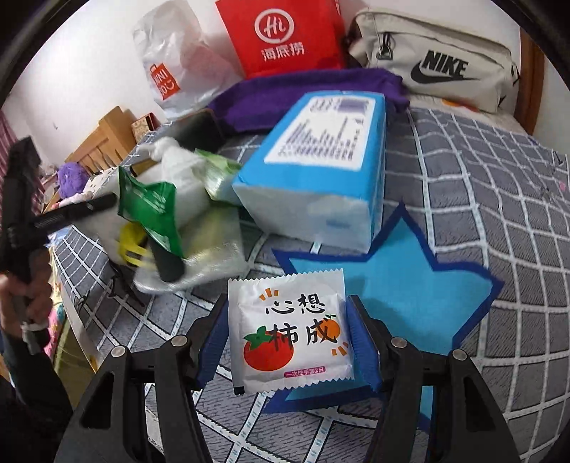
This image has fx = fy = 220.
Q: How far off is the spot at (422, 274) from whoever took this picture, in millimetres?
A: Close to 124 mm.
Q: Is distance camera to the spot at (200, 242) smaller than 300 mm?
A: yes
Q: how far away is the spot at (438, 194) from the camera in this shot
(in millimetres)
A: Its depth is about 155 mm.
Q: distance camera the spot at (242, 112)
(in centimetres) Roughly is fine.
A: Estimated at 35 cm.
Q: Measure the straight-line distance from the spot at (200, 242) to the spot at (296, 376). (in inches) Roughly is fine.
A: roughly 4 in
